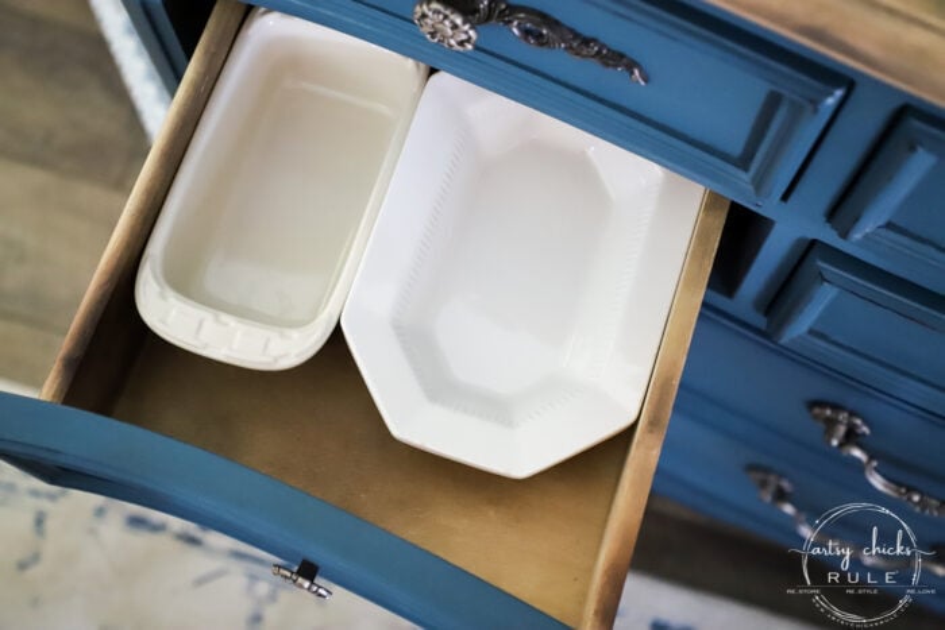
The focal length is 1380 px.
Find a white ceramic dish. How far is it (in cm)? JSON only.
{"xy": [516, 283], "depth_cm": 102.9}
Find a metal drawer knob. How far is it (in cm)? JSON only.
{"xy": [303, 578], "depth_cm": 88.8}
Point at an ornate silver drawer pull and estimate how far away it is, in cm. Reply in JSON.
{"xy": [848, 445], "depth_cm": 105.9}
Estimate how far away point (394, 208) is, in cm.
97.9
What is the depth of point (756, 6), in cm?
73.9
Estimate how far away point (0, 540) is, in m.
1.310
